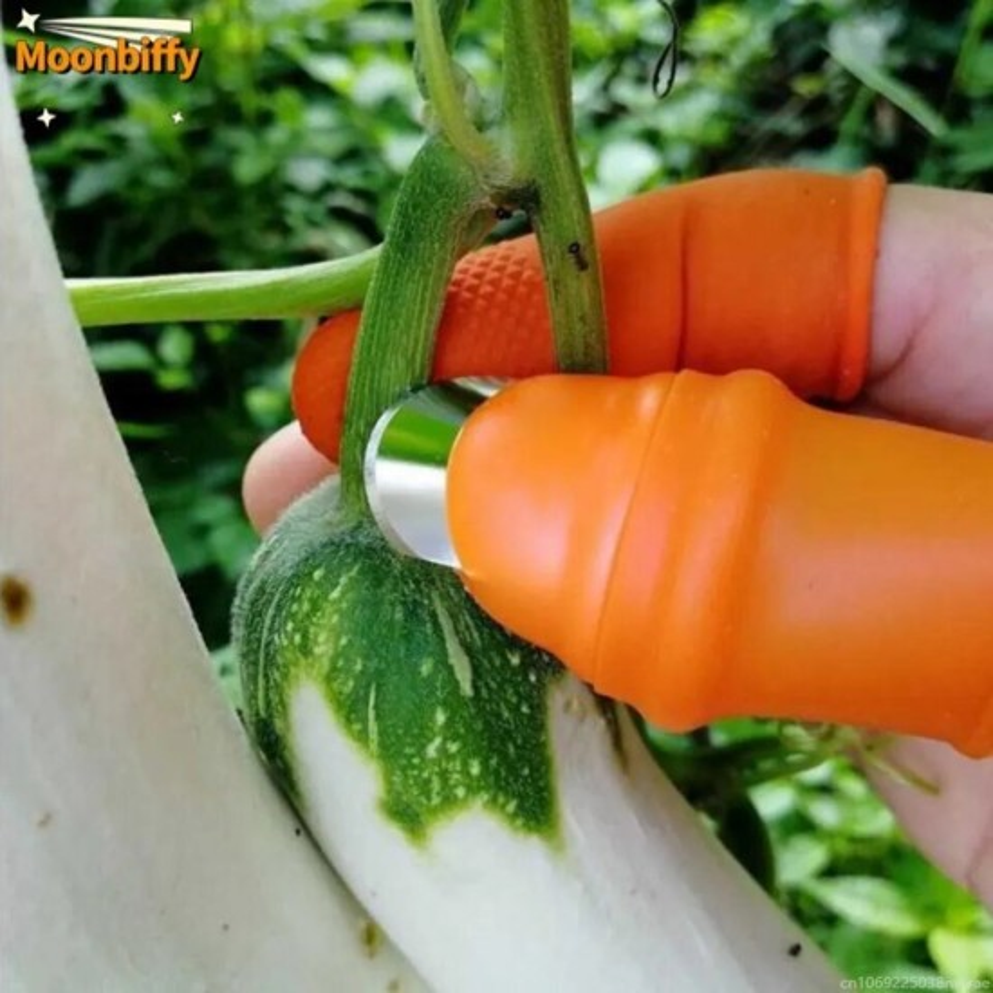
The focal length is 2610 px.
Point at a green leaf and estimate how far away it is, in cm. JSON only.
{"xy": [869, 905], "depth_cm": 69.2}
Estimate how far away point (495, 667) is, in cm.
43.5
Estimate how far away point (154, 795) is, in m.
0.413
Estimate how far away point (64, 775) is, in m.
0.402
